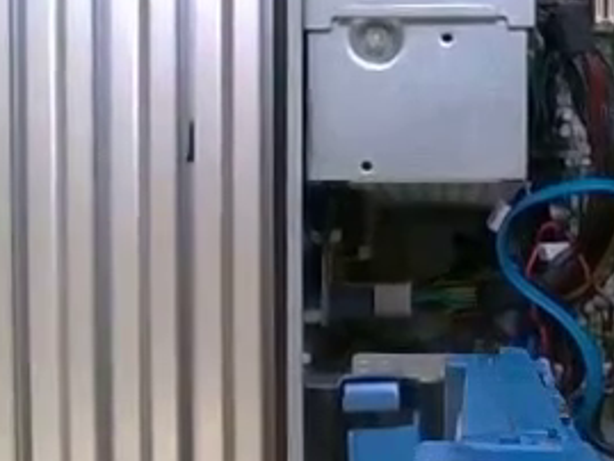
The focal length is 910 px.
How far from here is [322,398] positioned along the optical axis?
0.276 m

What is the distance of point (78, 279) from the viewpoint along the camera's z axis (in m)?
0.440

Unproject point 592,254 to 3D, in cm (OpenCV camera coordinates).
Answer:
(10.8, 0.9, 33.2)

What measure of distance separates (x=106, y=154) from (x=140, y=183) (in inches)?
0.85

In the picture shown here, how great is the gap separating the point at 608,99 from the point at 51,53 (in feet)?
0.857

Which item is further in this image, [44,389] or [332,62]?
[44,389]

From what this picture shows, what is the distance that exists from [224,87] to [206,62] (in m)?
0.015

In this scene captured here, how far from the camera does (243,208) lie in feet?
1.426

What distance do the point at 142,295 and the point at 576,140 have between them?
211 millimetres

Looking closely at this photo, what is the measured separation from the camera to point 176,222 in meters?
0.437

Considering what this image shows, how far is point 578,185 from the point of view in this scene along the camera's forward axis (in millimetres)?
287

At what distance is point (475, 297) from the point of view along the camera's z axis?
0.343 metres

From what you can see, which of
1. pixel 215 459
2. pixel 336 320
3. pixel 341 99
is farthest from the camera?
pixel 215 459

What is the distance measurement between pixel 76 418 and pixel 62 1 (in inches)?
7.71

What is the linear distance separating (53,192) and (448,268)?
19.0 centimetres

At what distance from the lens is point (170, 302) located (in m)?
0.435

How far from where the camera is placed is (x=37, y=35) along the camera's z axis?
17.65 inches

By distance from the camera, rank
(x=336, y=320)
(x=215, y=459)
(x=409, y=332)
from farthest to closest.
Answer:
(x=215, y=459) > (x=409, y=332) > (x=336, y=320)

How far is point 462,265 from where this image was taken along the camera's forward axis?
0.385m

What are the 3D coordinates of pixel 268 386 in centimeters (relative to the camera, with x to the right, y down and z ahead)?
(-1.8, 7.4, 42.9)

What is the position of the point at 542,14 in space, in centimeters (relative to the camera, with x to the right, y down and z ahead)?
(9.1, -8.3, 34.8)

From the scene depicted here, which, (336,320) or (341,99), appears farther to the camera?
(336,320)

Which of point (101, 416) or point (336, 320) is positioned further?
point (101, 416)
